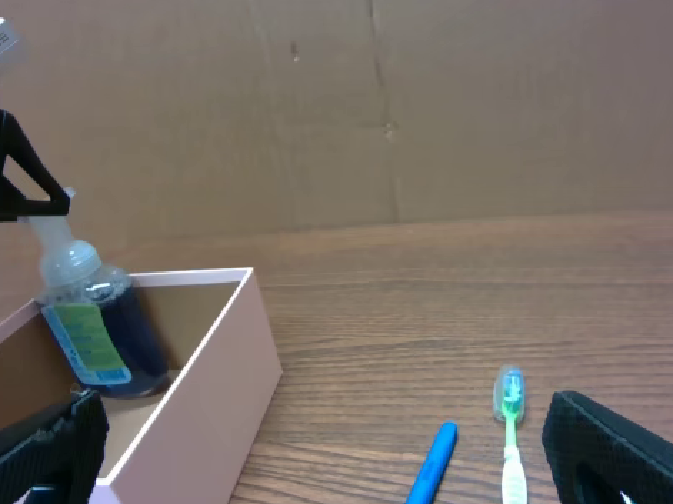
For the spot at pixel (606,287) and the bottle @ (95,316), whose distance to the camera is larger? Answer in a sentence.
The spot at pixel (606,287) is farther.

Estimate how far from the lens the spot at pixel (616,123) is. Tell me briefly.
Roughly 20.6 inches from the viewpoint.

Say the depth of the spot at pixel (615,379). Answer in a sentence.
It's about 13.2 inches away.

